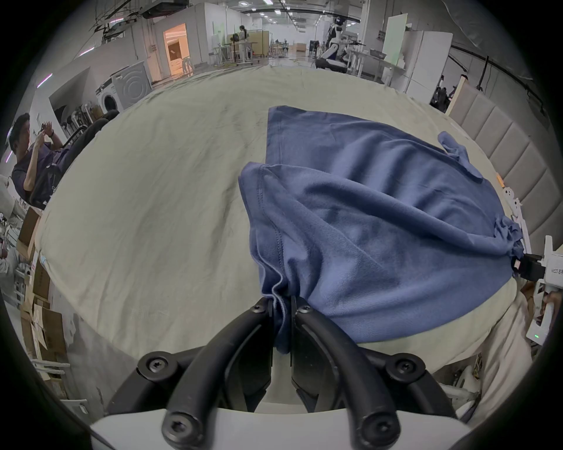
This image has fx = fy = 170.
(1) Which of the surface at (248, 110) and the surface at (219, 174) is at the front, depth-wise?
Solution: The surface at (219, 174).
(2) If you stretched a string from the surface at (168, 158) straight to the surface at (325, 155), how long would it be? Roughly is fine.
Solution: 23 centimetres.
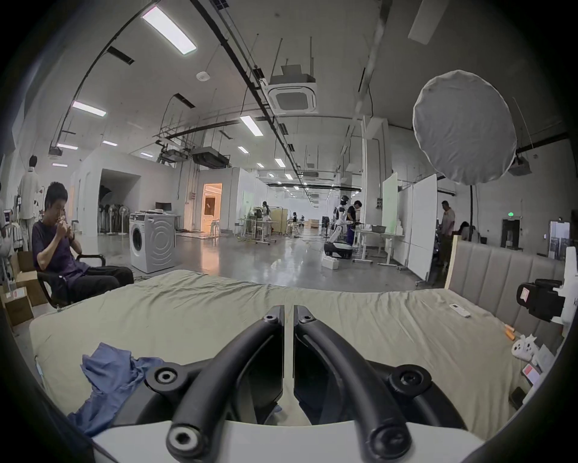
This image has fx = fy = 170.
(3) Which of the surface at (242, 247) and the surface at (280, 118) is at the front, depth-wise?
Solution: The surface at (242, 247).
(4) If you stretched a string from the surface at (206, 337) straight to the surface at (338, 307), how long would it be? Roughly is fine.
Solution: 59 centimetres.
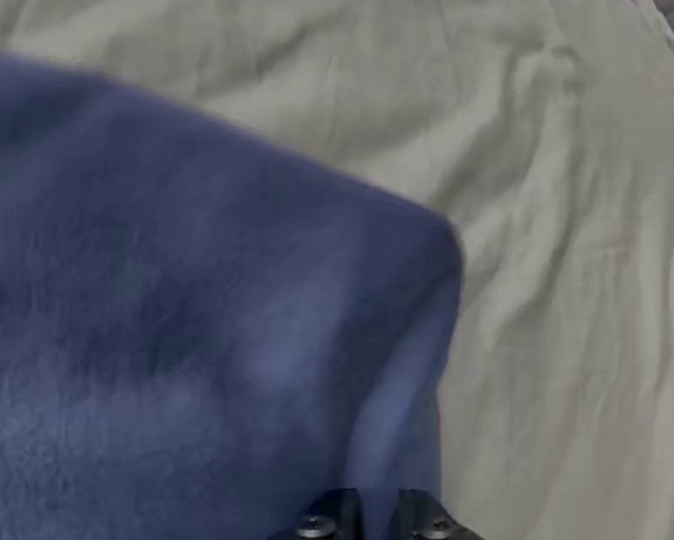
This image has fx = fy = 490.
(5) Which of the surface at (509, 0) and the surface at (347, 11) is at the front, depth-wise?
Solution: The surface at (347, 11).
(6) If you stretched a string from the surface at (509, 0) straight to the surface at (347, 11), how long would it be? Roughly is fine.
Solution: 19 centimetres.
